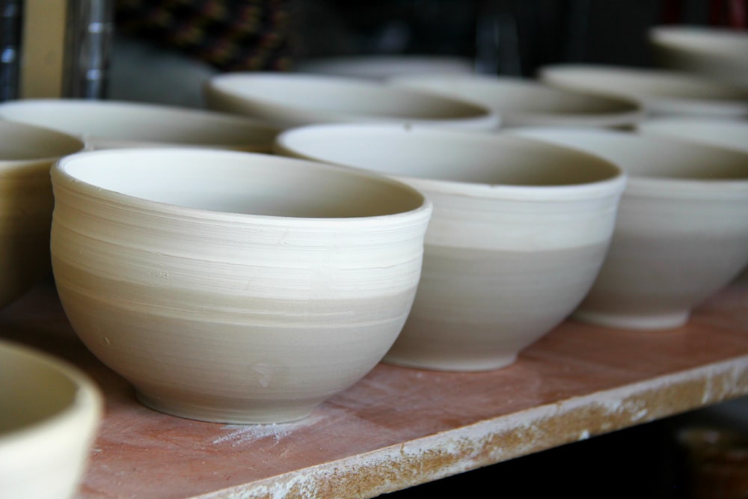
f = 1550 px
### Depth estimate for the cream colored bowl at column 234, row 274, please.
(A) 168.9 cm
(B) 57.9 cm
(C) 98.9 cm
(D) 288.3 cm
B

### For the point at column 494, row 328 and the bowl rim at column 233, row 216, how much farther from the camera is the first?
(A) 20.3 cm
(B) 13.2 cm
B

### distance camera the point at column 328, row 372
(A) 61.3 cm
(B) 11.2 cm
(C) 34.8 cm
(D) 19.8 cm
A

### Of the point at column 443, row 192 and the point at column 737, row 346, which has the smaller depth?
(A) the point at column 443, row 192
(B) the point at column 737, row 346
A

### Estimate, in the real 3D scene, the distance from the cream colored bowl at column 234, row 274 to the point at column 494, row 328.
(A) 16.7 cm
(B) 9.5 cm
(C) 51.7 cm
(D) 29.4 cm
A

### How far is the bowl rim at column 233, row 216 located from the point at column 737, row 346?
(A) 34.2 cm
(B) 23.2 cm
A

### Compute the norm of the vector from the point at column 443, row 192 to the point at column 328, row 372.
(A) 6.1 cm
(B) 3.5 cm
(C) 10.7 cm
C

